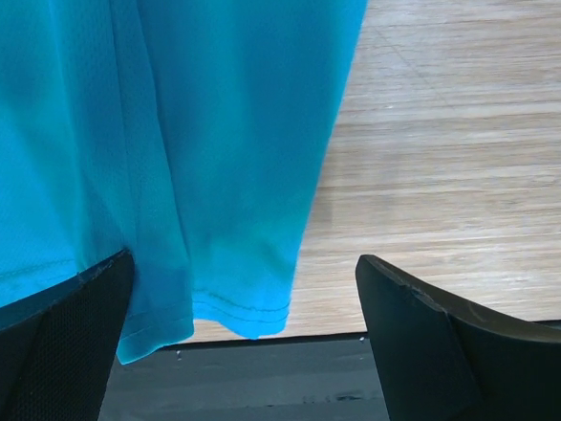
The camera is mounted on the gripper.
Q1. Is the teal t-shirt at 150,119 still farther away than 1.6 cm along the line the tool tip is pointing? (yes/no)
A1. yes

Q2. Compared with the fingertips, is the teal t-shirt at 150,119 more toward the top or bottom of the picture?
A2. top

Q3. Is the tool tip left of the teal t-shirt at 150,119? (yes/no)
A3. no

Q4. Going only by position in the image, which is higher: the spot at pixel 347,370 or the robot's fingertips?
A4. the robot's fingertips

